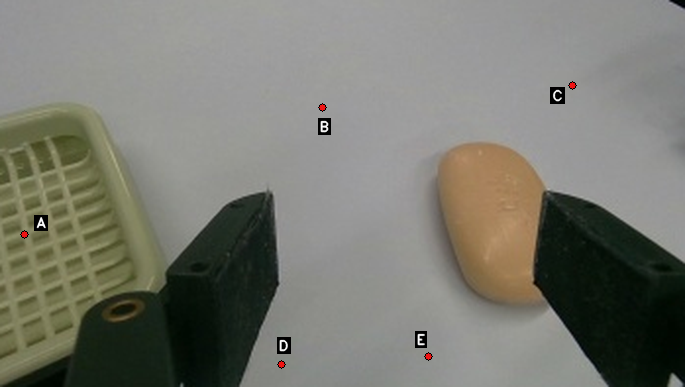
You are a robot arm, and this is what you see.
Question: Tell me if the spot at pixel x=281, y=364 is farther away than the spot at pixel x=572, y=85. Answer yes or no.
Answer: no

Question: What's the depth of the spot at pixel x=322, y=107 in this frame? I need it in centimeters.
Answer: Maybe 26.7 centimeters.

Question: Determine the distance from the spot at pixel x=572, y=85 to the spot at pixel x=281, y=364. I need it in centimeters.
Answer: My estimate is 27.9 centimeters.

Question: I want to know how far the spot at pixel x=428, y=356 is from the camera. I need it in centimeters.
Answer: Maybe 17.9 centimeters.

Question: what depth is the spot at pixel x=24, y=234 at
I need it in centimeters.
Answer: I'd say 17.8 centimeters.

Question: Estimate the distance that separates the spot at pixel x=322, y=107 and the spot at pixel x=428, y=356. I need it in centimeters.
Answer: Roughly 15.9 centimeters.

